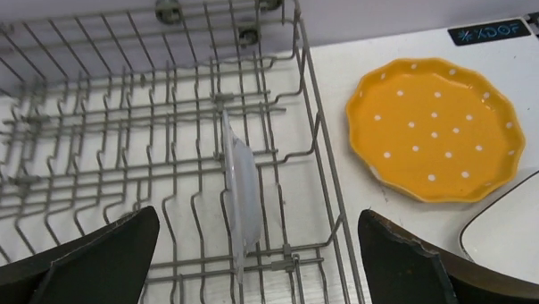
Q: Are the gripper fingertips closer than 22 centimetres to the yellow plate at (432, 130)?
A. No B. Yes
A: A
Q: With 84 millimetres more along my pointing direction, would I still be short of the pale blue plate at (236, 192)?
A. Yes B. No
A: B
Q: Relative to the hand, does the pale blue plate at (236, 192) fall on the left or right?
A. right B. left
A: B
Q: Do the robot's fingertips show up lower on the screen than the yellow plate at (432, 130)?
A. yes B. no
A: A
